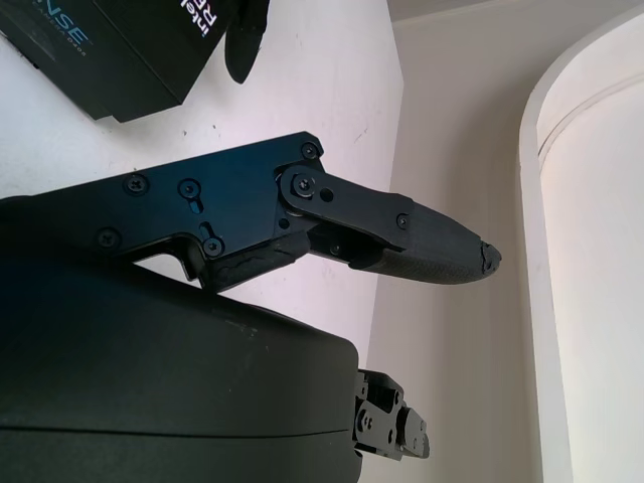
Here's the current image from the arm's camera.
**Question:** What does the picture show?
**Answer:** It shows a black robotic gripper in close-up above a pale surface, with a dark printed box nearby.

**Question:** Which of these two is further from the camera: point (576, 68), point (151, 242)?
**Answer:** Point (576, 68)

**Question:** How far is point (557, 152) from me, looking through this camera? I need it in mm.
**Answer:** 772 mm

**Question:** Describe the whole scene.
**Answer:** Black mechanical gripper fingers with visible screws reach in from the left over a pale surface. A dark box with Intel lettering sits at the top left. On the right is a white, curved-edged object or rim.

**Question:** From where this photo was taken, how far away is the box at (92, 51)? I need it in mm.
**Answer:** 154 mm

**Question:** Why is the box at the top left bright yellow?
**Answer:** It isn't yellow; it's black.

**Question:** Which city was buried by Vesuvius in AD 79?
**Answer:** Pompeii was buried by the eruption of Vesuvius in AD 79.

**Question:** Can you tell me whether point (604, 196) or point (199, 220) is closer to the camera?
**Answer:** Point (199, 220)

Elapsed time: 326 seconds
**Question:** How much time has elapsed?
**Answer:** 326 seconds have elapsed.

